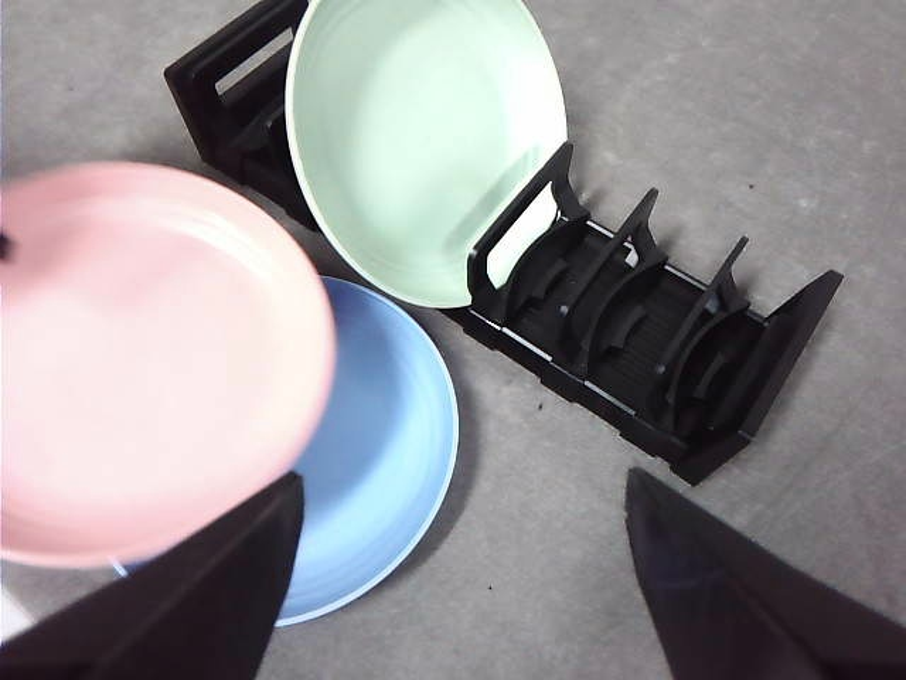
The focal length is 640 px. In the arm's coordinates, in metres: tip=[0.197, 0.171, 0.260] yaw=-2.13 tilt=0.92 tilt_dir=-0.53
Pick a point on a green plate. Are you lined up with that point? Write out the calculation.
Green plate: at (426, 135)
Where the gripper would land, going straight down: (474, 641)
Error right in the picture: about -0.028 m
Error up in the picture: about 0.266 m
Picture right, in the arm's axes = (cos(yaw), sin(yaw)) = (cos(-2.13), sin(-2.13)) = (-0.531, -0.848)
Picture up, in the arm's axes = (-sin(yaw), cos(yaw)) = (0.848, -0.531)
Move = error right * picture right + error up * picture up = -0.028 * (-0.531, -0.848) + 0.266 * (0.848, -0.531) = (0.240, -0.118) m
Target = tip + move = (0.197, 0.171) + (0.240, -0.118) = (0.437, 0.053) m
Length of the move = sqrt(0.240^2 + (-0.118)^2) = 0.267 m
Lined up (within 0.02 m)? 0.267 >= 0.02, so no
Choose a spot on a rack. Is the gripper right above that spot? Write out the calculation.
Rack: at (637, 342)
Where the gripper would land, going straight down: (474, 641)
Error right in the picture: about 0.103 m
Error up in the picture: about 0.169 m
Picture right, in the arm's axes = (cos(yaw), sin(yaw)) = (cos(-2.13), sin(-2.13)) = (-0.531, -0.848)
Picture up, in the arm's axes = (-sin(yaw), cos(yaw)) = (0.848, -0.531)
Move = error right * picture right + error up * picture up = 0.103 * (-0.531, -0.848) + 0.169 * (0.848, -0.531) = (0.089, -0.177) m
Target = tip + move = (0.197, 0.171) + (0.089, -0.177) = (0.286, -0.006) m
Length of the move = sqrt(0.089^2 + (-0.177)^2) = 0.198 m
Lined up (within 0.02 m)? 0.198 >= 0.02, so no
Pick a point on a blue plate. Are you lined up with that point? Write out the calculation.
Blue plate: at (384, 454)
Where the gripper would land, going straight down: (474, 641)
Error right in the picture: about -0.051 m
Error up in the picture: about 0.094 m
Picture right, in the arm's axes = (cos(yaw), sin(yaw)) = (cos(-2.13), sin(-2.13)) = (-0.531, -0.848)
Picture up, in the arm's axes = (-sin(yaw), cos(yaw)) = (0.848, -0.531)
Move = error right * picture right + error up * picture up = -0.051 * (-0.531, -0.848) + 0.094 * (0.848, -0.531) = (0.107, -0.007) m
Target = tip + move = (0.197, 0.171) + (0.107, -0.007) = (0.304, 0.164) m
Length of the move = sqrt(0.107^2 + (-0.007)^2) = 0.107 m
Lined up (within 0.02 m)? 0.107 >= 0.02, so no
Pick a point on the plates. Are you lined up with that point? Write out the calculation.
Plates: at (143, 356)
Where the gripper would land, going straight down: (474, 641)
Error right in the picture: about -0.167 m
Error up in the picture: about 0.121 m
Picture right, in the arm's axes = (cos(yaw), sin(yaw)) = (cos(-2.13), sin(-2.13)) = (-0.531, -0.848)
Picture up, in the arm's axes = (-sin(yaw), cos(yaw)) = (0.848, -0.531)
Move = error right * picture right + error up * picture up = -0.167 * (-0.531, -0.848) + 0.121 * (0.848, -0.531) = (0.191, 0.077) m
Target = tip + move = (0.197, 0.171) + (0.191, 0.077) = (0.388, 0.248) m
Length of the move = sqrt(0.191^2 + 0.077^2) = 0.206 m
Lined up (within 0.02 m)? 0.206 >= 0.02, so no
